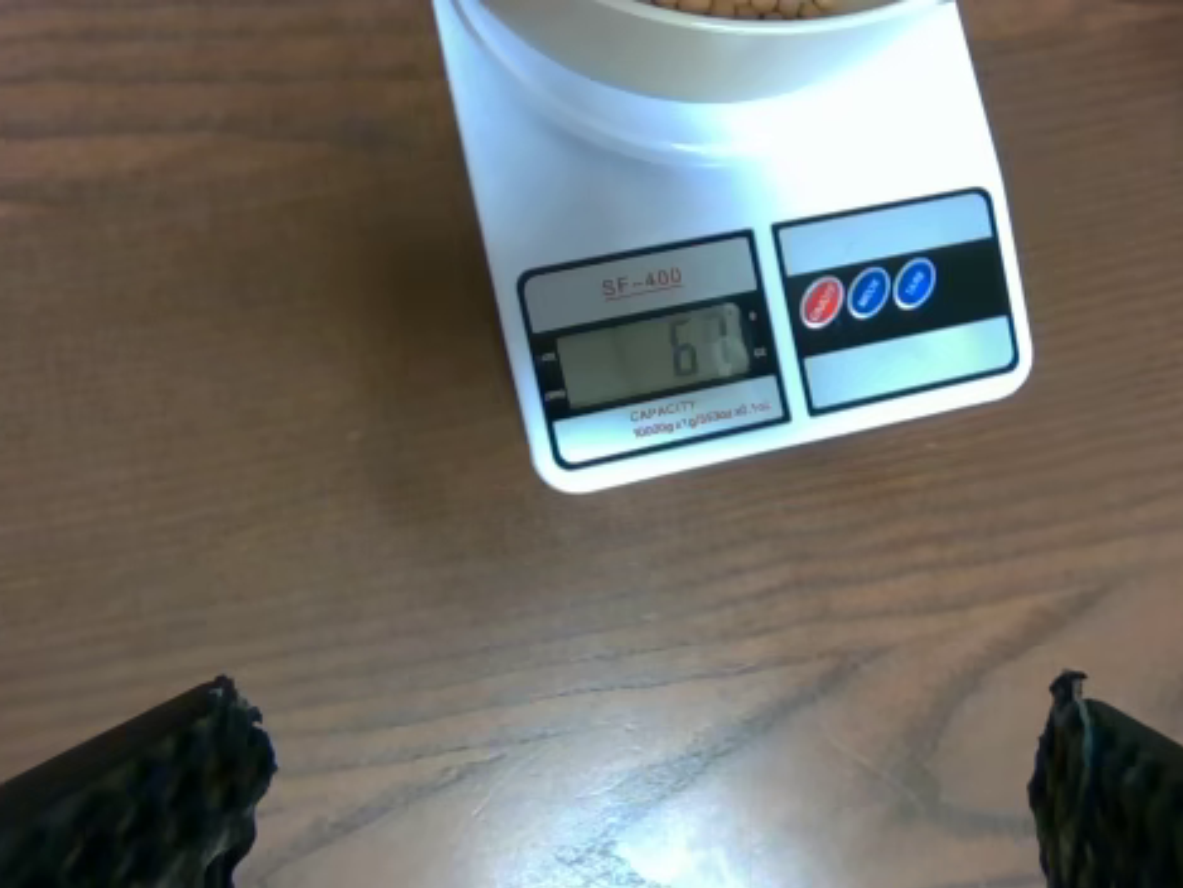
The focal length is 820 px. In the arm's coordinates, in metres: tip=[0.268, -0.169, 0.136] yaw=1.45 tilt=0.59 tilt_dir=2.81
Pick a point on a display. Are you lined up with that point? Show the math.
Display: at (641, 356)
Going straight down, the gripper lands at: (586, 629)
Error right in the image ≈ 0.012 m
Error up in the image ≈ 0.075 m
Image right, in the arm's axes = (cos(yaw), sin(yaw)) = (cos(1.45), sin(1.45)) = (0.121, 0.993)
Image up, in the arm's axes = (-sin(yaw), cos(yaw)) = (-0.993, 0.121)
Move = error right * image right + error up * image up = 0.012 * (0.121, 0.993) + 0.075 * (-0.993, 0.121) = (-0.073, 0.021) m
New position = tip + move = (0.268, -0.169) + (-0.073, 0.021) = (0.195, -0.148) m
Distance to move = sqrt((-0.073)^2 + 0.021^2) = 0.076 m
Lined up (within 0.02 m)? 0.076 >= 0.02, so no
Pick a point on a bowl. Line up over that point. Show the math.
Bowl: at (677, 54)
Going straight down, the gripper lands at: (586, 629)
Error right in the image ≈ 0.011 m
Error up in the image ≈ 0.118 m
Image right, in the arm's axes = (cos(yaw), sin(yaw)) = (cos(1.45), sin(1.45)) = (0.121, 0.993)
Image up, in the arm's axes = (-sin(yaw), cos(yaw)) = (-0.993, 0.121)
Move = error right * image right + error up * image up = 0.011 * (0.121, 0.993) + 0.118 * (-0.993, 0.121) = (-0.116, 0.025) m
New position = tip + move = (0.268, -0.169) + (-0.116, 0.025) = (0.152, -0.144) m
Distance to move = sqrt((-0.116)^2 + 0.025^2) = 0.119 m
Lined up to begin with (within 0.02 m)? 0.119 >= 0.02, so no
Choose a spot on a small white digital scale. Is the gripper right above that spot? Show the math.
Small white digital scale: at (755, 266)
Going straight down, the gripper lands at: (586, 629)
Error right in the image ≈ 0.044 m
Error up in the image ≈ 0.101 m
Image right, in the arm's axes = (cos(yaw), sin(yaw)) = (cos(1.45), sin(1.45)) = (0.121, 0.993)
Image up, in the arm's axes = (-sin(yaw), cos(yaw)) = (-0.993, 0.121)
Move = error right * image right + error up * image up = 0.044 * (0.121, 0.993) + 0.101 * (-0.993, 0.121) = (-0.095, 0.056) m
New position = tip + move = (0.268, -0.169) + (-0.095, 0.056) = (0.173, -0.113) m
Distance to move = sqrt((-0.095)^2 + 0.056^2) = 0.110 m
Lined up (within 0.02 m)? 0.110 >= 0.02, so no
